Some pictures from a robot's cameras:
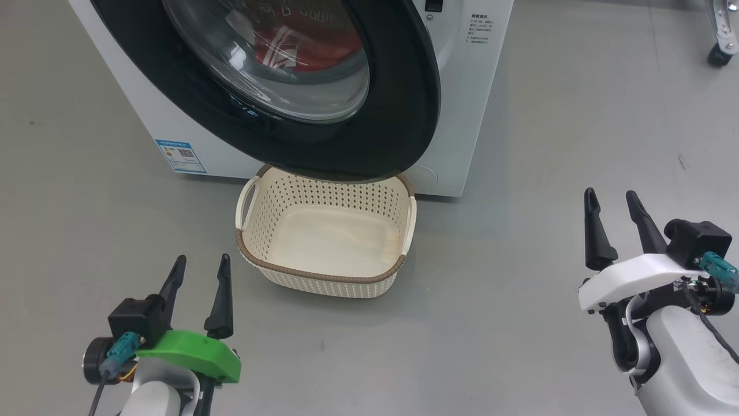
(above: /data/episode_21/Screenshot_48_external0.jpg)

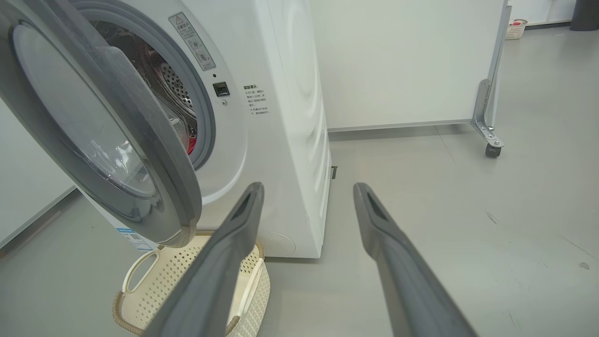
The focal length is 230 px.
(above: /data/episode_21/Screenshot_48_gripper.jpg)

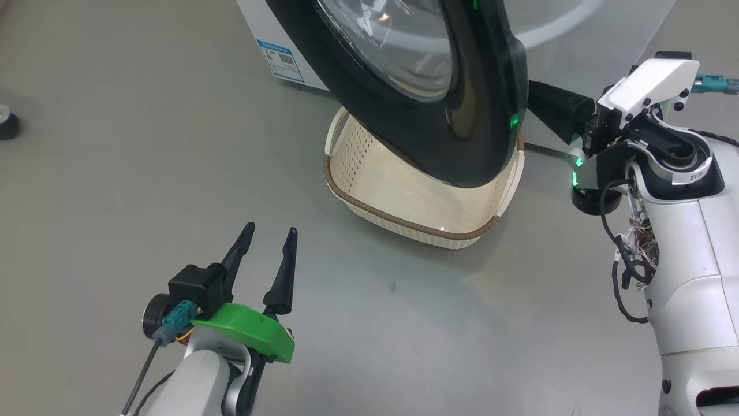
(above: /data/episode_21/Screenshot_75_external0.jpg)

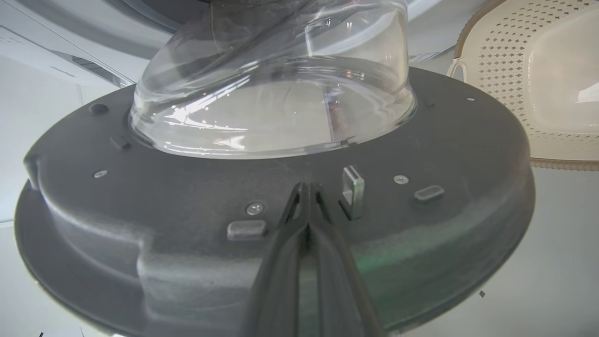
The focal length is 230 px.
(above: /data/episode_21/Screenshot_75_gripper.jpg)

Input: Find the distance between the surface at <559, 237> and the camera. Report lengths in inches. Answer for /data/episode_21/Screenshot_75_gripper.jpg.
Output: The depth is 14.8 inches.
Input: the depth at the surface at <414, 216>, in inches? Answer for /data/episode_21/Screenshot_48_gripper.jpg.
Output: The camera is 22.0 inches from the surface at <414, 216>.
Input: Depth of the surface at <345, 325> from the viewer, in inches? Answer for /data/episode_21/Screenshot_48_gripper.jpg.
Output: I'd say 16.6 inches.
